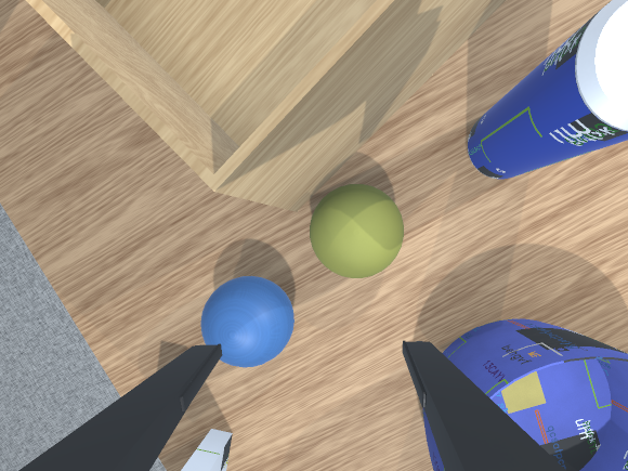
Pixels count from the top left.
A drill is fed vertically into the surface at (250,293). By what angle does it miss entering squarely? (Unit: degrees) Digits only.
53
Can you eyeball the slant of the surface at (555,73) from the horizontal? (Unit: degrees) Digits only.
90
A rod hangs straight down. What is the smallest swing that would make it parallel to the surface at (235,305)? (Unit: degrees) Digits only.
56
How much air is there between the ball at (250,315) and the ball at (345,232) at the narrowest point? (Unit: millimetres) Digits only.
37
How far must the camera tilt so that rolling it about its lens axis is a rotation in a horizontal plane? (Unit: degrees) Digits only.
8
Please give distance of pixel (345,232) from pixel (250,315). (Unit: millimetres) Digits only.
83
